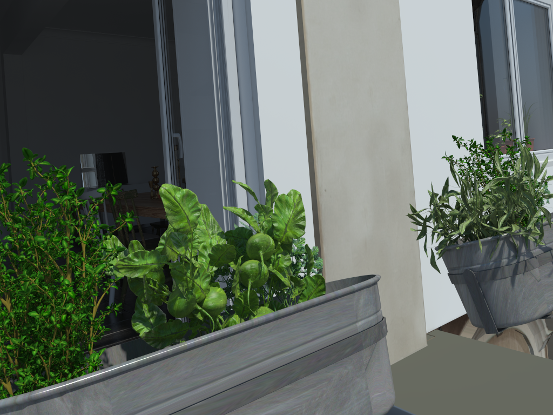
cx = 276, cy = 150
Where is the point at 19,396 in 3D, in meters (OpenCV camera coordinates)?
(-0.19, 0.18, 0.35)

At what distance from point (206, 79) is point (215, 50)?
13869mm

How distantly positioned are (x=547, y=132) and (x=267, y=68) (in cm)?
293

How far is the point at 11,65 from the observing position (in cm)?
650

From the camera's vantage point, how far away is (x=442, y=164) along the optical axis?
2.59 meters

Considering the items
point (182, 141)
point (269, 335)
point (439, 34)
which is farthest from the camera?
point (182, 141)

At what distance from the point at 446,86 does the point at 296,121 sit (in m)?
1.15

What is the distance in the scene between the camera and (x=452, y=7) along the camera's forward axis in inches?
109

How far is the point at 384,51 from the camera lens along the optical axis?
220 cm

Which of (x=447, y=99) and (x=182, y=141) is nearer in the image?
(x=447, y=99)

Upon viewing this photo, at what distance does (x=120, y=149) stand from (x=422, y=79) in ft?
19.8

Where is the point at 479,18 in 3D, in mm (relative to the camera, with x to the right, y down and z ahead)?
(1381, -897, 3230)

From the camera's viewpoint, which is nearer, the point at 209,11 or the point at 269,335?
the point at 269,335

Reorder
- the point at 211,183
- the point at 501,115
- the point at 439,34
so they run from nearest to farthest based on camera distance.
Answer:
the point at 439,34 < the point at 501,115 < the point at 211,183

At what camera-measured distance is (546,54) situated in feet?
12.7

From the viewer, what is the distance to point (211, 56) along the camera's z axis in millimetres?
1967

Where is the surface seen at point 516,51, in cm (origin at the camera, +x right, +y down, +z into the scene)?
(177, -73, 351)

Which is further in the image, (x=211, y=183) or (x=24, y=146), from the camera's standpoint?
(x=211, y=183)

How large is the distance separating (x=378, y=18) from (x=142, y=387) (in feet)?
6.71

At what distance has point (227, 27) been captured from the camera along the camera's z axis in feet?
6.27

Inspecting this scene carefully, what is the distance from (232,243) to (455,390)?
5.45 feet

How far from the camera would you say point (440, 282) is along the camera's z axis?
99.1 inches

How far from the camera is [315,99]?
190 cm
